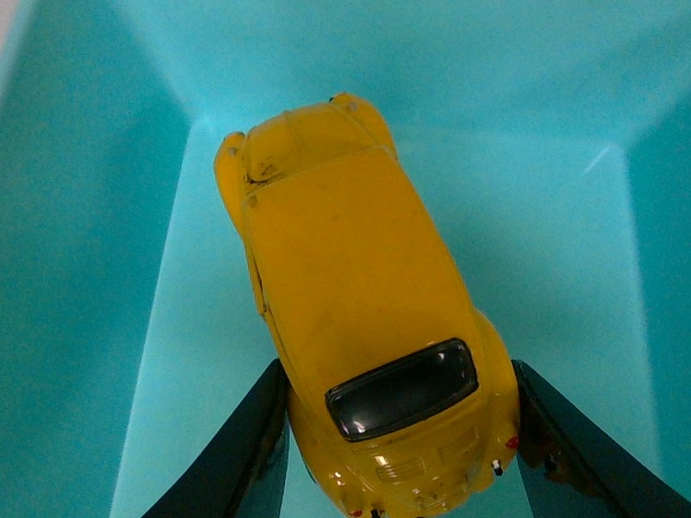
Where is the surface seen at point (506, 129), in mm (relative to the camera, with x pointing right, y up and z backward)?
(78, 62, -224)

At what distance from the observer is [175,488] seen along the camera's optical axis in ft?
0.213

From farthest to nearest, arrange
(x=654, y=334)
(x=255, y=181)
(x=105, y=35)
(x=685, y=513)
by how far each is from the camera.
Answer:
1. (x=654, y=334)
2. (x=105, y=35)
3. (x=255, y=181)
4. (x=685, y=513)

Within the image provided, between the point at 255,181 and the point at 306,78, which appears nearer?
the point at 255,181

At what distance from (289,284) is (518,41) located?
0.475 feet

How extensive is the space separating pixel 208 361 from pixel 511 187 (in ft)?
0.534

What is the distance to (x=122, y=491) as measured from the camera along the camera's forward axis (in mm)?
189

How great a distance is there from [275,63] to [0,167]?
11.1cm

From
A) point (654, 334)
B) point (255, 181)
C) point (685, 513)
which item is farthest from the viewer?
point (654, 334)

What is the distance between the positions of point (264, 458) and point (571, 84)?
188mm

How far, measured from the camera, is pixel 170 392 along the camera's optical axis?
0.656 ft

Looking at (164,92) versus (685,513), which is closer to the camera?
(685,513)

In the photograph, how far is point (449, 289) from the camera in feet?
0.258

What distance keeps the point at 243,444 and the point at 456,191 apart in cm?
18.0

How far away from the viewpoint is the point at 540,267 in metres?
0.214

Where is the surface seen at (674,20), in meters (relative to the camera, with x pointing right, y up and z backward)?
(0.112, 0.081, -0.157)

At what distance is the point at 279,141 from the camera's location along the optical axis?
9.8 centimetres

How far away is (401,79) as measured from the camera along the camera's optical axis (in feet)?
0.641

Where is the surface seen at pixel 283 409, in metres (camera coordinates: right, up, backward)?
(-0.011, -0.026, -0.079)

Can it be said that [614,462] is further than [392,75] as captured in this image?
No

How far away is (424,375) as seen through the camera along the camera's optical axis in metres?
0.073

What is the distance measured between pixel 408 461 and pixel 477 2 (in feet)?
0.493

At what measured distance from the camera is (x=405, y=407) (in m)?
0.073
